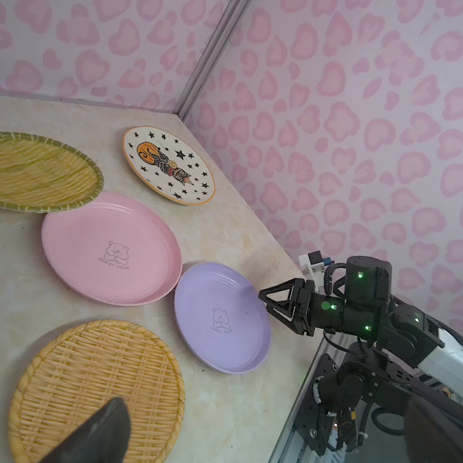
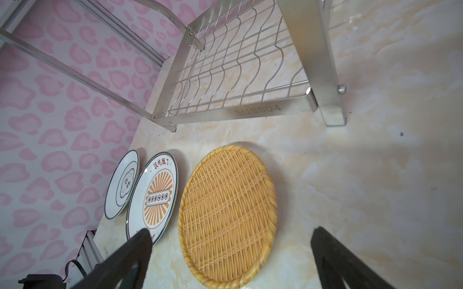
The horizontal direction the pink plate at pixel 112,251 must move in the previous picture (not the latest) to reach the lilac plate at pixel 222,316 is right.
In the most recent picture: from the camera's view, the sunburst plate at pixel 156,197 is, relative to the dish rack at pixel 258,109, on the left.
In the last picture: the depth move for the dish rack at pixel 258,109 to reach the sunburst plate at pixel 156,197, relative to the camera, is farther
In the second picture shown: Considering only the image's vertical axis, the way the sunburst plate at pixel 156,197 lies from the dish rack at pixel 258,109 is down.
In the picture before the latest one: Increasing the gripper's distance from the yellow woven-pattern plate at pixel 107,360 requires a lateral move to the right.
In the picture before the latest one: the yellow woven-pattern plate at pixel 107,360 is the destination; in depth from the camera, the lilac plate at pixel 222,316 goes closer
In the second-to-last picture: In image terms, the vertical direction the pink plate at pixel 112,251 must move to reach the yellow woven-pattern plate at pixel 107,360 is down.
